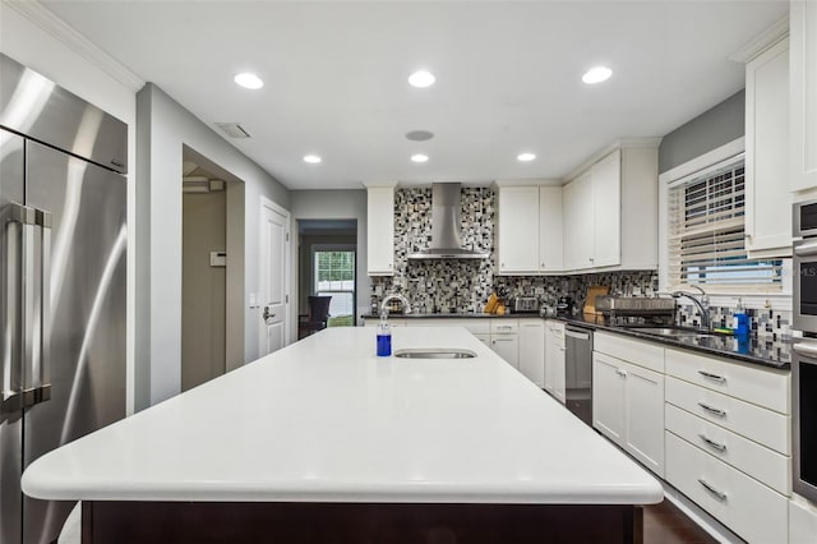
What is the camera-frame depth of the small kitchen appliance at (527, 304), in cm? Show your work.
Edges: (513, 304), (539, 304)
Actual size parallel to the image plane ≈ 29.5 cm
Size in the image = 539 − 513 = 26 px
Focal length ≈ 420 px
Depth = focal length × actual size / size in the image = 420 × 29.5 / 26 = 476.5 cm
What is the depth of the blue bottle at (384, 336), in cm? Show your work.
Edges: (384, 321), (384, 357)
Actual size parallel to the image plane ≈ 16.0 cm
Size in the image = 357 − 321 = 36 px
Depth = focal length × actual size / size in the image = 420 × 16.0 / 36 = 186.7 cm
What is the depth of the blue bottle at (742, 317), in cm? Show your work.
Edges: (738, 298), (741, 336)
Actual size parallel to the image plane ≈ 20.5 cm
Size in the image = √((741 − 738)² + (336 − 298)²) = 38 px
Depth = focal length × actual size / size in the image = 420 × 20.5 / 38 = 226.6 cm
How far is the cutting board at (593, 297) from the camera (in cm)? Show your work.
Edges: (593, 285), (593, 314)
Actual size parallel to the image plane ≈ 29.8 cm
Size in the image = 314 − 285 = 29 px
Depth = focal length × actual size / size in the image = 420 × 29.8 / 29 = 431.6 cm
